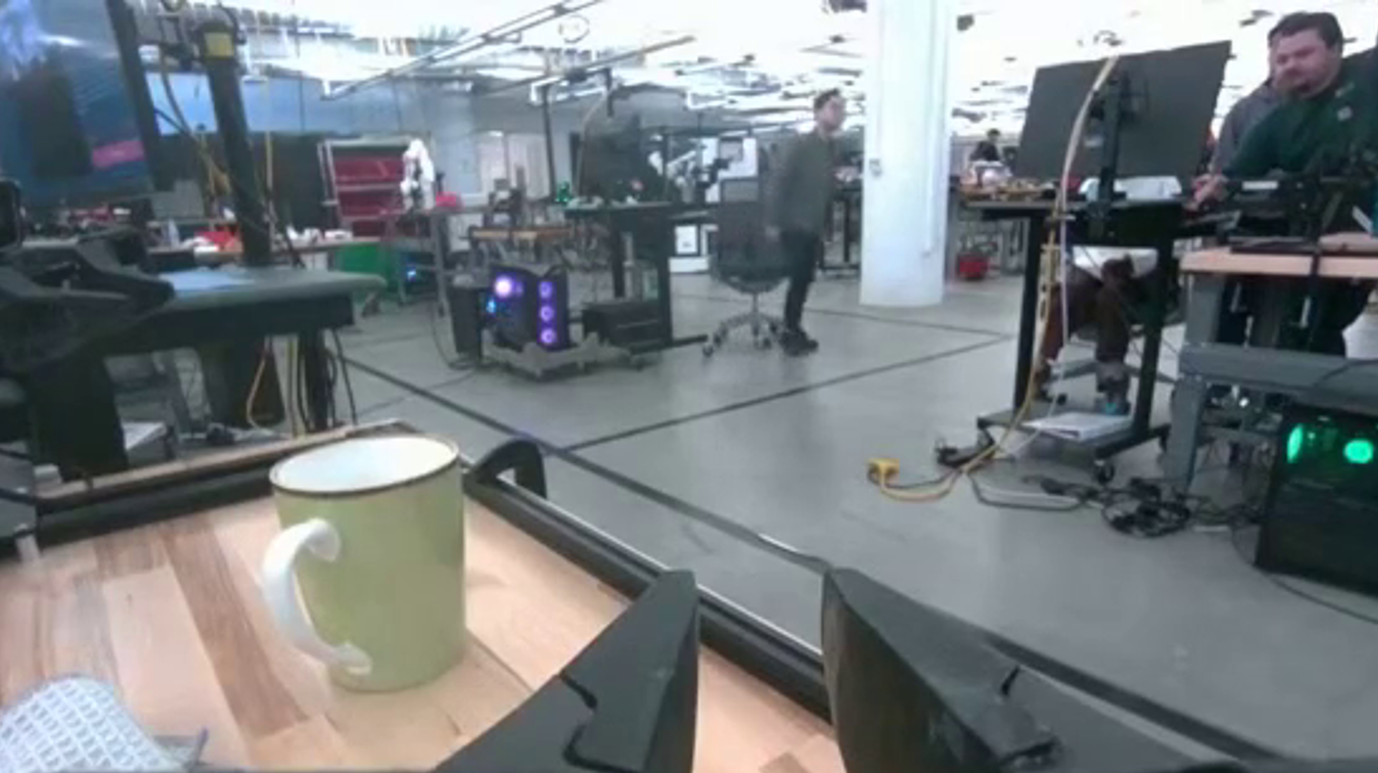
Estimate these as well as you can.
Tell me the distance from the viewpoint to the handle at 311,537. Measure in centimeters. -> 38.5 centimeters
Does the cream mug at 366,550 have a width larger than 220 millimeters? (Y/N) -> N
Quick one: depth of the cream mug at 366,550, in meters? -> 0.398 meters
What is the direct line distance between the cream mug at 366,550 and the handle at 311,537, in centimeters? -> 2.6 centimeters
